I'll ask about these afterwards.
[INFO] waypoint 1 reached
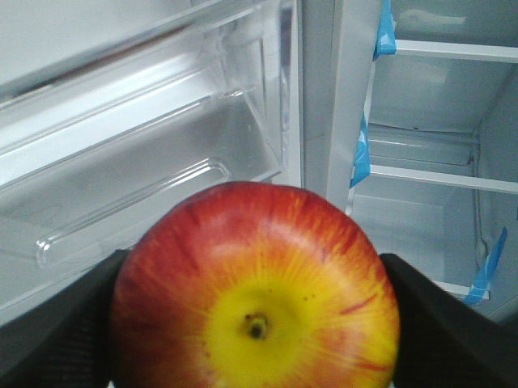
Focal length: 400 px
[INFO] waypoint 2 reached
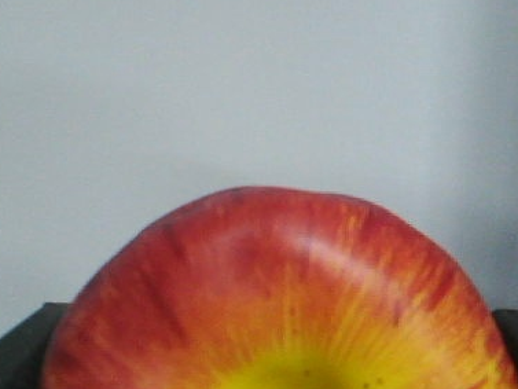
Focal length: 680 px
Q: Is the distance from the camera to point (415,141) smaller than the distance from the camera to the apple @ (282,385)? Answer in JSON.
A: {"answer": false}
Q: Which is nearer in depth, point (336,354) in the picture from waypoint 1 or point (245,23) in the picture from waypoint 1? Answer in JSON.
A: {"answer": "point (336,354) in the picture from waypoint 1"}
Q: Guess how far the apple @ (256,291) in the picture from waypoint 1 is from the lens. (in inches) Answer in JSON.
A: {"answer_in": 3}
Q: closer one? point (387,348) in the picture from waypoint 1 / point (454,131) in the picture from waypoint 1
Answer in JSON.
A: {"answer": "point (387,348) in the picture from waypoint 1"}
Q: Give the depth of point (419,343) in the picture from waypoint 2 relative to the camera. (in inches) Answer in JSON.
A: {"answer_in": 3}
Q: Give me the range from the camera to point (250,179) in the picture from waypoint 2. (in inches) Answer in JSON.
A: {"answer_in": 7}
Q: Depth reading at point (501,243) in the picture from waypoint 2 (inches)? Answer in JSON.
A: {"answer_in": 7}
